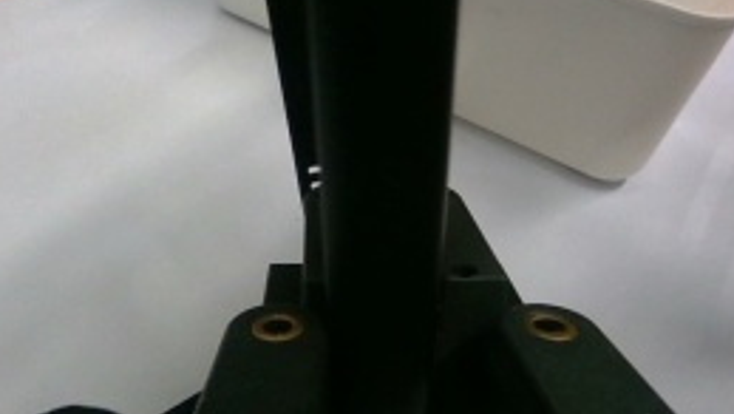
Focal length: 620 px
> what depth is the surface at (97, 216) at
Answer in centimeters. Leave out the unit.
25.8
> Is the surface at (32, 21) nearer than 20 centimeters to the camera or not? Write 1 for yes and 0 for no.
0
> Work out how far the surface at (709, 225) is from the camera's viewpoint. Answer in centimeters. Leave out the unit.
30.0
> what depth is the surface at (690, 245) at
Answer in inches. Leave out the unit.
11.4
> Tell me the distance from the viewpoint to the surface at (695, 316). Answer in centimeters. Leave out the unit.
26.1
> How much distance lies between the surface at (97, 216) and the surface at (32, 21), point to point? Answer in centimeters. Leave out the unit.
17.4
